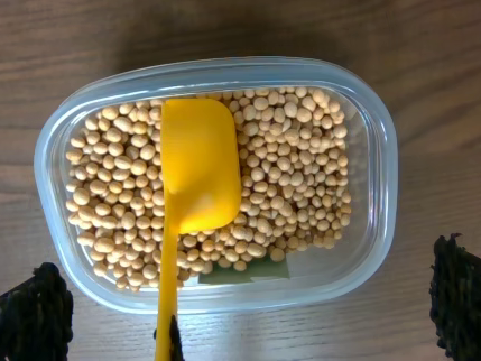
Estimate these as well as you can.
the yellow scoop at 199,165 lateral side relative to the gripper: left
jaw tips to the tan beans at 286,170 forward along the tool axis: 9.5 cm
the yellow scoop at 199,165 distance from viewpoint: 15.5 cm
the yellow scoop at 199,165 up/down offset (gripper frame): up 0.4 cm
